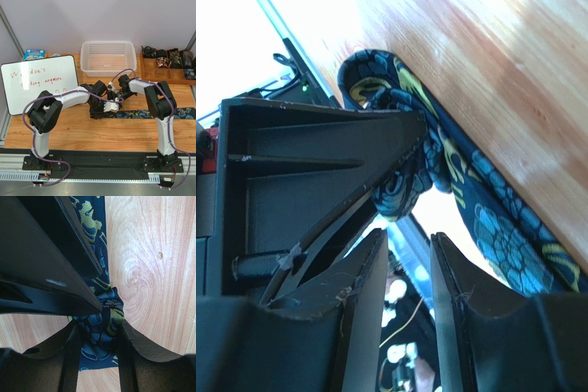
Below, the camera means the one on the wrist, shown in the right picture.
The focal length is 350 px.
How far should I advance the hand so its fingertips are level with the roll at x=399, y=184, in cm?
2.0 centimetres
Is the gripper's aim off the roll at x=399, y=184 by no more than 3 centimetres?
yes
